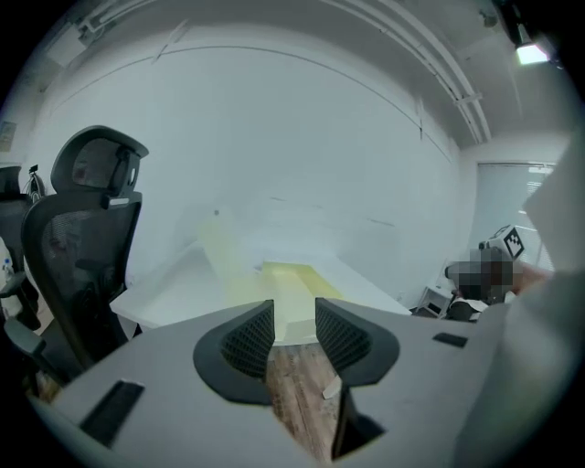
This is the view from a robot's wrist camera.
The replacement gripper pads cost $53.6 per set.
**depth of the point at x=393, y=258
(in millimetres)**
1123 mm

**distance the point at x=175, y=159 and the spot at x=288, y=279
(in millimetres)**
934 mm

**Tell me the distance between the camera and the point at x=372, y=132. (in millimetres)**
841 mm

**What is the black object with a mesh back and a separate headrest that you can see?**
It is an office chair.

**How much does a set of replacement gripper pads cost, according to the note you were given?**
$53.6 per set

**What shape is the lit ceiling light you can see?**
Roughly rectangular

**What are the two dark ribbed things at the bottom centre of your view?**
The gripper's fingers

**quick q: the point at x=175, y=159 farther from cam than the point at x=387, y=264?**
no

